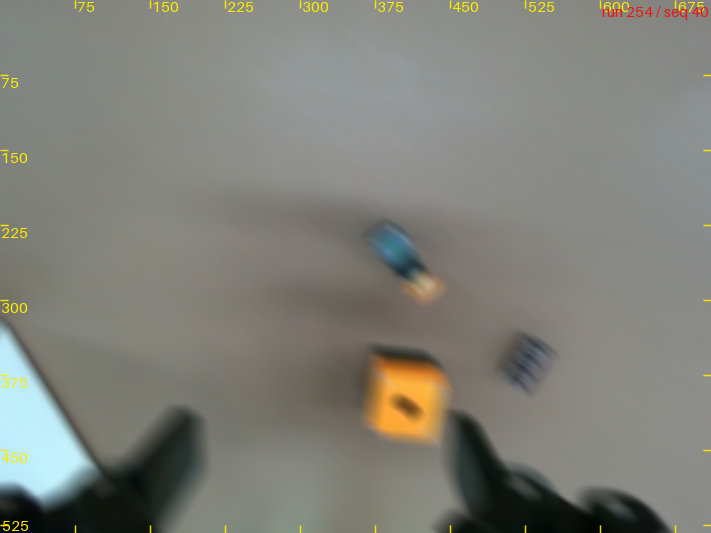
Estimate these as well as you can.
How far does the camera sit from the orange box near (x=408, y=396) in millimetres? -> 478 mm
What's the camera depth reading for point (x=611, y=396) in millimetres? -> 550 mm
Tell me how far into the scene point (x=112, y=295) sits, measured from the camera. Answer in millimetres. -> 506 mm
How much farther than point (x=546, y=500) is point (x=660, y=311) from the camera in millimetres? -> 416 mm
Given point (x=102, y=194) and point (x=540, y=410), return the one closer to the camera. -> point (x=102, y=194)
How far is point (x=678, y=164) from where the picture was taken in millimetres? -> 468 mm
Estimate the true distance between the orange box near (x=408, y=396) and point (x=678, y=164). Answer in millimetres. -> 392 mm
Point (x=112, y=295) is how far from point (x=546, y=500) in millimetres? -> 527 mm
